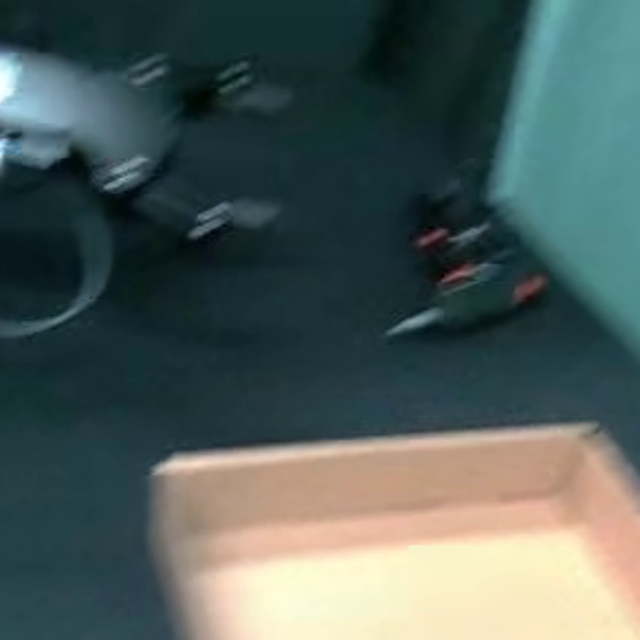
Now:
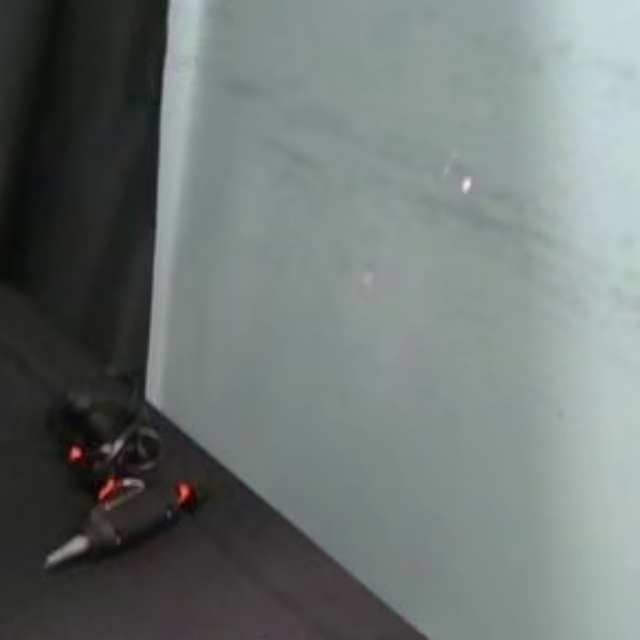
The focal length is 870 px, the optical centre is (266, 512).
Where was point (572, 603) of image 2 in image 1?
out of view
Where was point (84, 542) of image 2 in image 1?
[432, 316]
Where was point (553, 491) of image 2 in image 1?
out of view
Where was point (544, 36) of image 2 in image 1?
out of view
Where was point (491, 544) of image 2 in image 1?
out of view
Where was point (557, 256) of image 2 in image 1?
out of view
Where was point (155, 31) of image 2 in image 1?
out of view
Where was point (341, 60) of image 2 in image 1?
out of view
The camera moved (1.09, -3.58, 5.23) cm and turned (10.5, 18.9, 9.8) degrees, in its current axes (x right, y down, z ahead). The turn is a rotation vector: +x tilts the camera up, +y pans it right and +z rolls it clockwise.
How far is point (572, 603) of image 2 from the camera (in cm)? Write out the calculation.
Same point in image 1: out of view, so can't triangulate
Depth ≈ 72.5 cm
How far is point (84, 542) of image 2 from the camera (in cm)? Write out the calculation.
Same point in image 1: (432, 316)
Lens distortion: small
Without the rotation = (432, 316) rotated by (-10.5, -18.9, -9.8) degrees = (121, 479)
Parallax in y = 479 − 542 = -63 px
Pixels from centre = 479 − 512 = -33 px
Depth = (focal length × move down − pixels from centre × move ahead) / parallax = (870 × (-3.58) − (-33) × 5.23) / (-63) = (-3114.6 − (-172.59)) / (-63) = -2942.01 / (-63) = 46.7 cm
